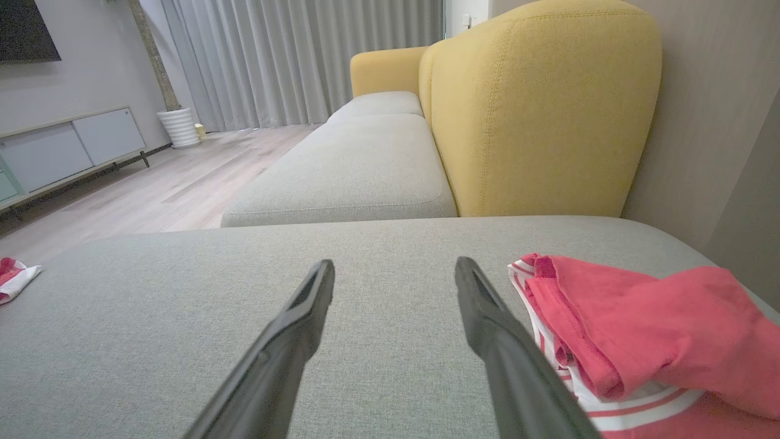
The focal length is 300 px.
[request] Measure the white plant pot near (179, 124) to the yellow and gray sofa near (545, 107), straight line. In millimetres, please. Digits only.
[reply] 3670
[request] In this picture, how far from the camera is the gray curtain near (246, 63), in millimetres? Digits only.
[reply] 3428
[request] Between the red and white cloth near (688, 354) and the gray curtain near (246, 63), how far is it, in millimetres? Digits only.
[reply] 4320
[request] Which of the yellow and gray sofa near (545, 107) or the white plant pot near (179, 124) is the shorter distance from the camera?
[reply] yellow and gray sofa
